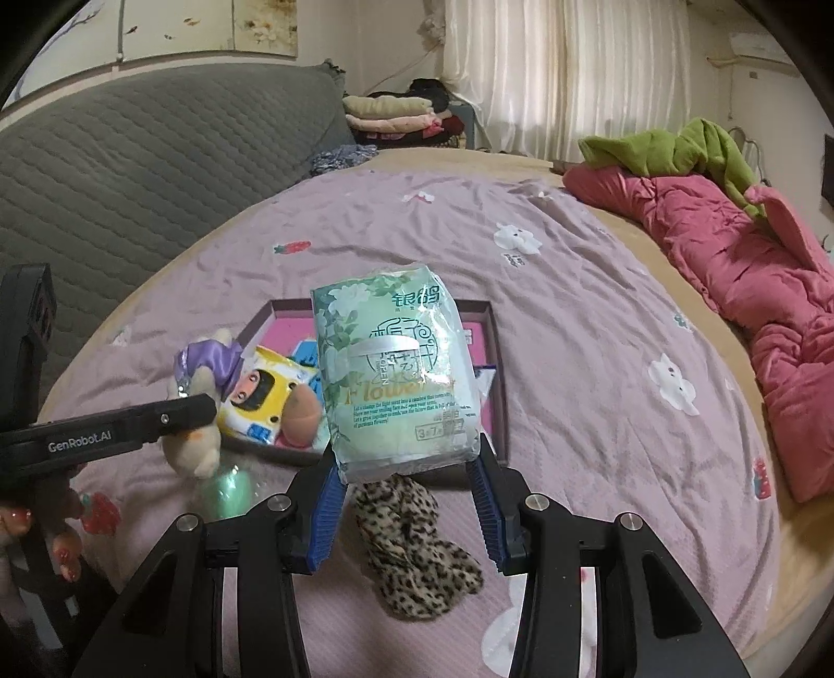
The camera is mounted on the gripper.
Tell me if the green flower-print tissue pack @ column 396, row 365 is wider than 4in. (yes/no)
no
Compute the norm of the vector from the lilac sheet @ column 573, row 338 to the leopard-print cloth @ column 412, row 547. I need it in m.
about 0.30m
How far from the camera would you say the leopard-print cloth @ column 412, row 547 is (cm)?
about 19cm
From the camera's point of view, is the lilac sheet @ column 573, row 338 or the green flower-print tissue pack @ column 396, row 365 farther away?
the lilac sheet
